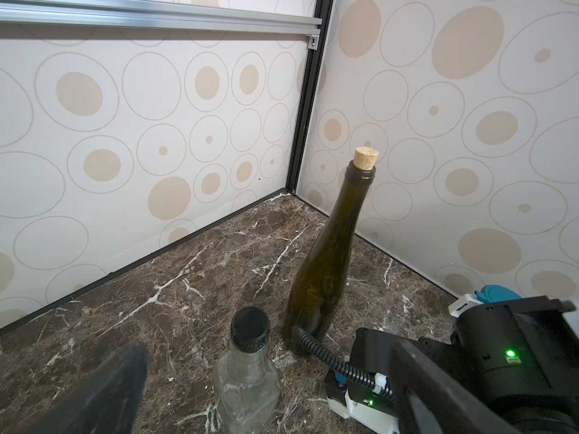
<question>Quick one: in the hand's frame, is the cork up or down from the tool line, and how far?
A. up: 0.031 m
B. down: 0.031 m</question>
<answer>A. up: 0.031 m</answer>
<question>In this image, is the dark green corked wine bottle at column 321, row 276 less than 0.4 m from the tips of the fingers?
A. Yes
B. No</question>
<answer>A. Yes</answer>
<question>What's the along-axis gap between the gripper tips and the cork?
A. 0.486 m
B. 0.105 m
C. 0.292 m
D. 0.175 m</question>
<answer>D. 0.175 m</answer>
<question>What is the lateral distance, with direction, from the gripper tips to the cork?
A. left: 0.098 m
B. right: 0.098 m</question>
<answer>B. right: 0.098 m</answer>
<question>Would you need to slide right to line up with the black cap?
A. No
B. Yes</question>
<answer>A. No</answer>
